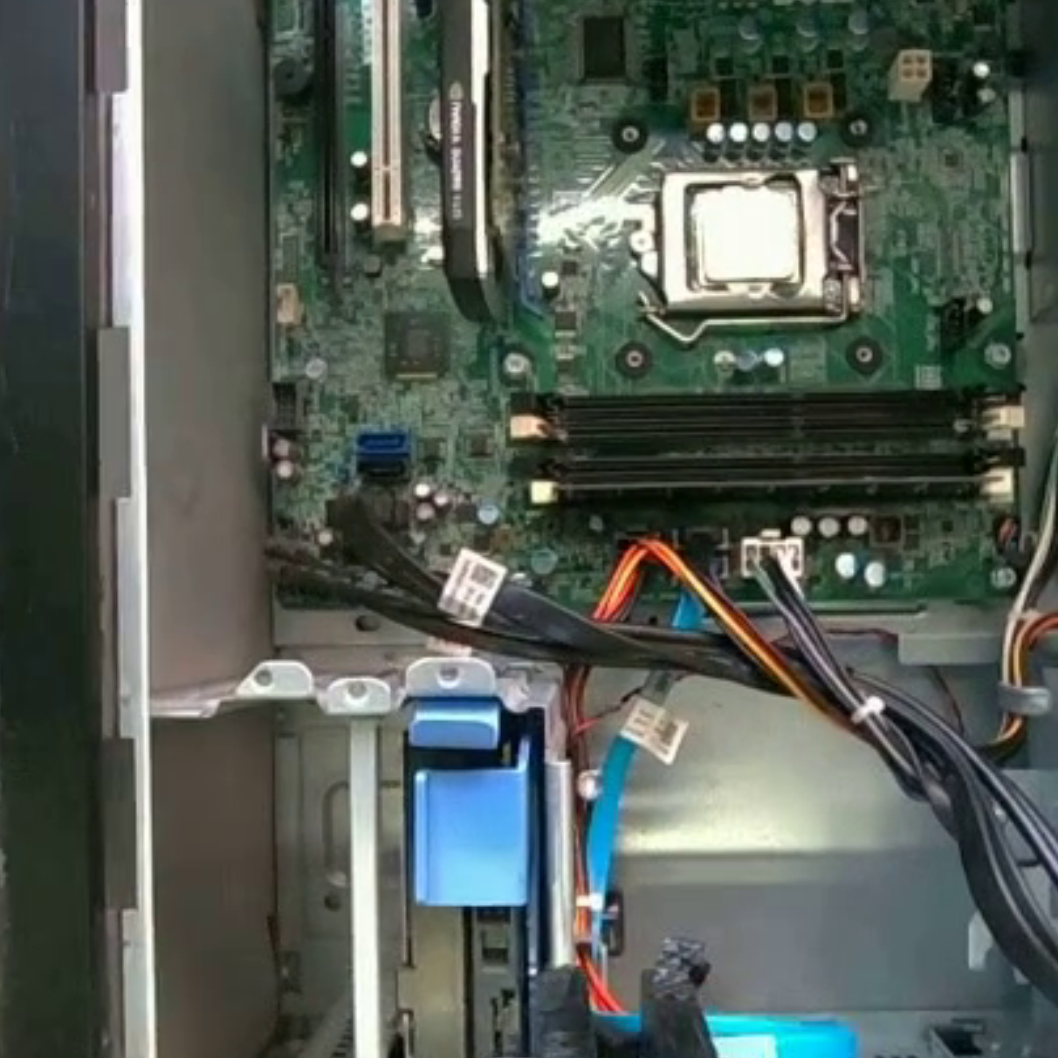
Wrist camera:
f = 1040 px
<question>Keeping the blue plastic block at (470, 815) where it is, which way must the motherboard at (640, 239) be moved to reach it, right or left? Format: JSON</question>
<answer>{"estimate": "left"}</answer>
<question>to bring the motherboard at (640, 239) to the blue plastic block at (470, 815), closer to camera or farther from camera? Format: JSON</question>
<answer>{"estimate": "closer"}</answer>
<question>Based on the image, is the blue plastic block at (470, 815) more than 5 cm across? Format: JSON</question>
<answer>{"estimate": false}</answer>
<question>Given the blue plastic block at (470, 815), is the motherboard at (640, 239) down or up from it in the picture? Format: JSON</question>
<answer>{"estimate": "up"}</answer>
